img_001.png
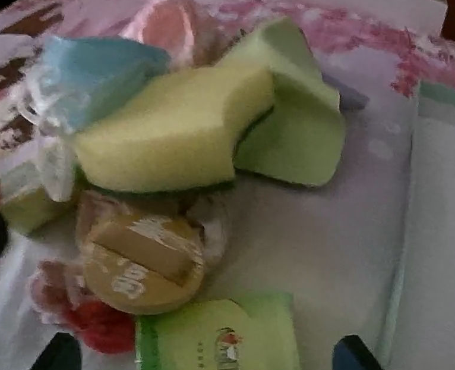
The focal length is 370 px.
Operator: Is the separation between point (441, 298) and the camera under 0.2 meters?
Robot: Yep.
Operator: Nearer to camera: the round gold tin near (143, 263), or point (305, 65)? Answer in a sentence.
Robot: The nearer to the camera, of the round gold tin near (143, 263) and point (305, 65), is the round gold tin near (143, 263).
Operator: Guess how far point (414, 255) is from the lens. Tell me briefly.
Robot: The camera is separated from point (414, 255) by 0.172 meters.
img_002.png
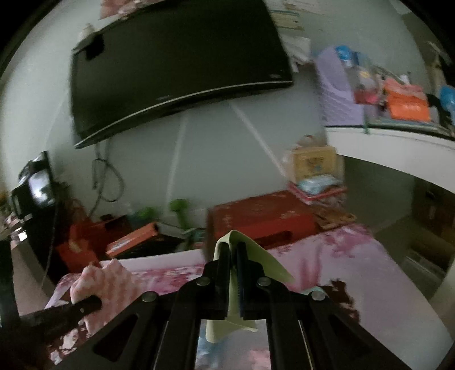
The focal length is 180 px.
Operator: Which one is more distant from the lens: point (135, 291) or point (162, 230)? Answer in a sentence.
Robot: Comparing how far point (135, 291) and point (162, 230) are from the camera, the farther is point (162, 230).
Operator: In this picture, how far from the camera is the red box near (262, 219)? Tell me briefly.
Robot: The red box near (262, 219) sits 0.553 meters from the camera.
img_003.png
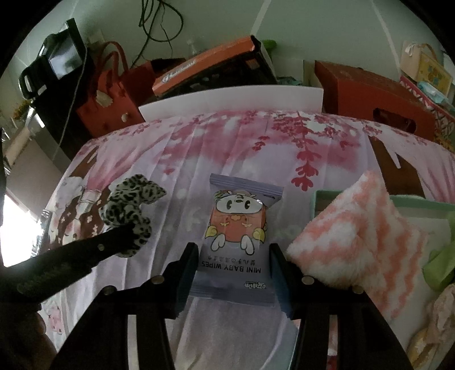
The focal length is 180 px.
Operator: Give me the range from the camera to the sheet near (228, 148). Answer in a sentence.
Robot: The estimated depth of the sheet near (228, 148) from the camera is 0.222 meters.
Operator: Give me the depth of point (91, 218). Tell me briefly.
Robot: The camera sees point (91, 218) at a depth of 0.201 meters.
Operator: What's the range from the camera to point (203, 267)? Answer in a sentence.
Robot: Seen from the camera, point (203, 267) lies at a depth of 0.110 meters.
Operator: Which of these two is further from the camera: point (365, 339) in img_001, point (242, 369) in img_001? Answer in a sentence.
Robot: Out of point (365, 339) in img_001 and point (242, 369) in img_001, the one further from the camera is point (365, 339) in img_001.
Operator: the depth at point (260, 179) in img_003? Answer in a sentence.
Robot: From where the picture was taken, point (260, 179) in img_003 is about 0.183 meters away.
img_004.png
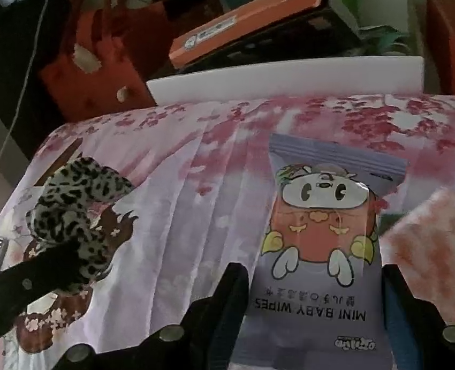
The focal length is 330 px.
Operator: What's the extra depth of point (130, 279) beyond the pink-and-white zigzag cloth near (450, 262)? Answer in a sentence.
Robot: Relative to the camera, point (130, 279) is deeper than the pink-and-white zigzag cloth near (450, 262) by 0.148 meters.
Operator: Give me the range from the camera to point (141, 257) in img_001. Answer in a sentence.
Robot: The range from the camera to point (141, 257) in img_001 is 0.137 meters.
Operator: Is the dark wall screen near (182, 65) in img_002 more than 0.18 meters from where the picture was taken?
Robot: Yep.
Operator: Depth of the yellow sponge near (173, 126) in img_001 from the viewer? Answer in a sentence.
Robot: Measured from the camera, the yellow sponge near (173, 126) in img_001 is 0.137 meters away.
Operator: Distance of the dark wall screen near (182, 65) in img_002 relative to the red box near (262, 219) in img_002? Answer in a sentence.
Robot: The segment joining the red box near (262, 219) in img_002 and the dark wall screen near (182, 65) in img_002 has a length of 0.567 meters.
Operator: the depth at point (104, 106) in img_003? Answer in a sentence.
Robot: The camera sees point (104, 106) in img_003 at a depth of 0.356 meters.
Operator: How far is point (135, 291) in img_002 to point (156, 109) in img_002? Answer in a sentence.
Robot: The vector from point (135, 291) in img_002 to point (156, 109) in img_002 has a length of 0.518 meters.
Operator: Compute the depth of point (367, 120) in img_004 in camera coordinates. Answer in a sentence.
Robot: Measured from the camera, point (367, 120) in img_004 is 0.316 meters away.
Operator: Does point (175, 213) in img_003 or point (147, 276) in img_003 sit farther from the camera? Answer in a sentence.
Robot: Of point (175, 213) in img_003 and point (147, 276) in img_003, the more distant from the viewpoint is point (175, 213) in img_003.
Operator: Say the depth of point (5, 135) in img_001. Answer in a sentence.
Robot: The range from the camera to point (5, 135) in img_001 is 0.255 meters.
